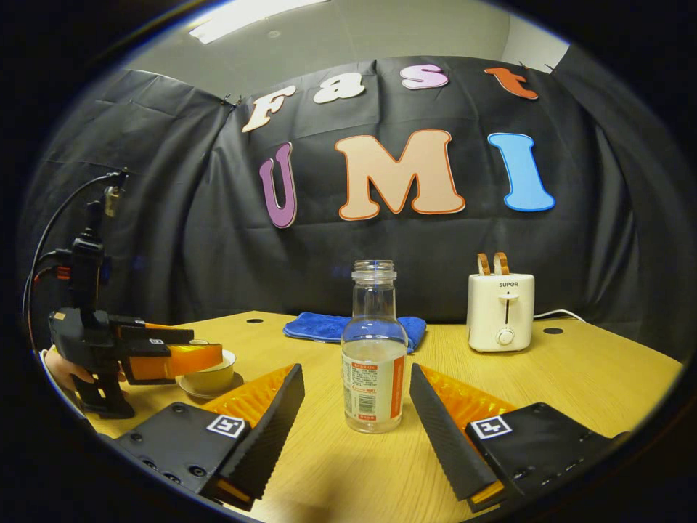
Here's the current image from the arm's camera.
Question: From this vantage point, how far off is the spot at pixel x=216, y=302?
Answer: 934 mm

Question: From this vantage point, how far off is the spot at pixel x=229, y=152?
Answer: 975 mm

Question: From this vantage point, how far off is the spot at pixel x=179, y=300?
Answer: 815 mm

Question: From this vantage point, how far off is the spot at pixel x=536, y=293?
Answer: 474 mm

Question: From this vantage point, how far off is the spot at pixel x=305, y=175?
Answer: 774 mm

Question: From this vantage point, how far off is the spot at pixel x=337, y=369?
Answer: 346 mm

